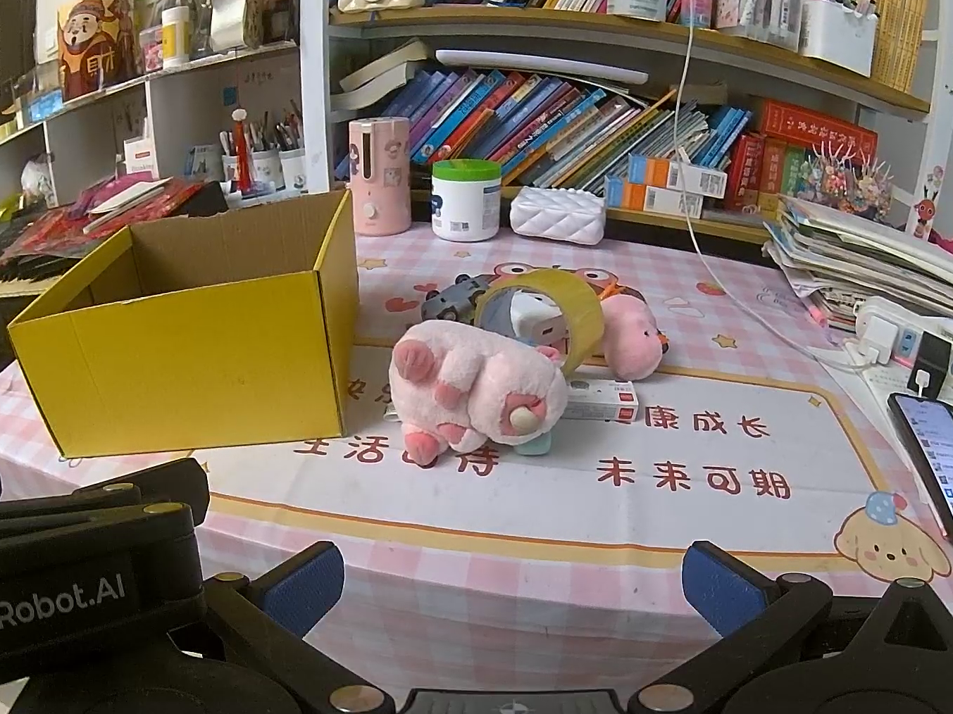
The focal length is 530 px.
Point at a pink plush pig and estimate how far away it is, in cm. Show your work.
Position in the image: (480, 390)
Edges: (392, 401), (559, 363)
Size in the image = sqrt((559 - 392)**2 + (401 - 363)**2) = 171 px
True size ~ 10.1 cm
Depth = focal length * true size / size in the image = 530 * 10.1 / 171 = 31.3 cm
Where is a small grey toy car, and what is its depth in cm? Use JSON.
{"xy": [451, 298], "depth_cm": 42.7}
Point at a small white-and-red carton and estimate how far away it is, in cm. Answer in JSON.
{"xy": [599, 404], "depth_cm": 36.6}
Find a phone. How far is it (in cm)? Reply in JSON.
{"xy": [947, 467], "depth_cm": 31.0}
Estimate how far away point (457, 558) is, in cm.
27.3
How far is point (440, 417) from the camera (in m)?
0.304
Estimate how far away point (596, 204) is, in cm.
65.5
